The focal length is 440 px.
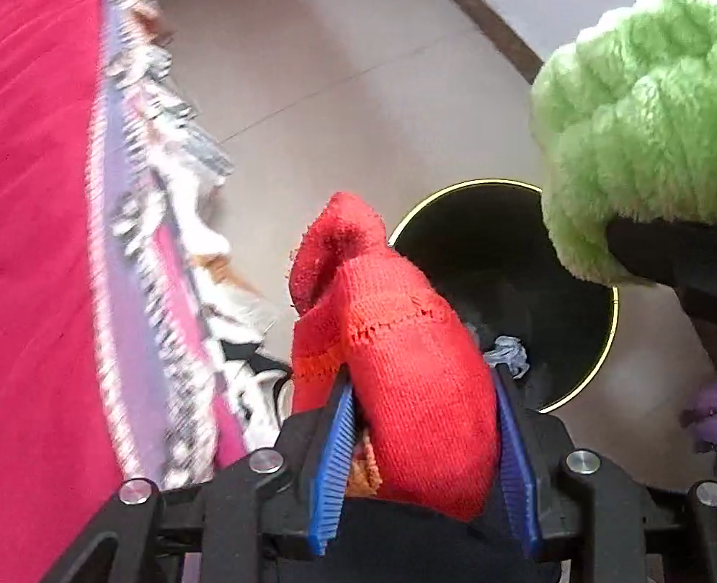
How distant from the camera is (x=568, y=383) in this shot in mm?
415

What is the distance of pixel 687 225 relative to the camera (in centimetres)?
6.9

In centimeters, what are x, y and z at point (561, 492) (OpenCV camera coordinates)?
(3.6, 3.8, 6.9)

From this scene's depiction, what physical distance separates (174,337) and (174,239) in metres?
0.165

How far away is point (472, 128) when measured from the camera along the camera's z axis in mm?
713

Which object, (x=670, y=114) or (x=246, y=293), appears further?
(x=246, y=293)

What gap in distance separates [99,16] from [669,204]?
450mm

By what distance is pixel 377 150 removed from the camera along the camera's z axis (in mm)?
723

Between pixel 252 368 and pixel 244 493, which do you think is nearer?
pixel 244 493

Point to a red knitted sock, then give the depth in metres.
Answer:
[403,363], 0.101 metres

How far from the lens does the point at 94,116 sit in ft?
0.874

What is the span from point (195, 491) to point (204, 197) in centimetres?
58.9

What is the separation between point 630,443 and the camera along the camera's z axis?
56.3 centimetres

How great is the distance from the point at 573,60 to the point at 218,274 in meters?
0.437

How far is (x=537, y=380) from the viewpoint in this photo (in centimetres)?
52.5

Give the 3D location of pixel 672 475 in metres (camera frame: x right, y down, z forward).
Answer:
(0.490, 0.308, 0.536)

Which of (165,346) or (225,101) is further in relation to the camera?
(225,101)

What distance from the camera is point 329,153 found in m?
0.732
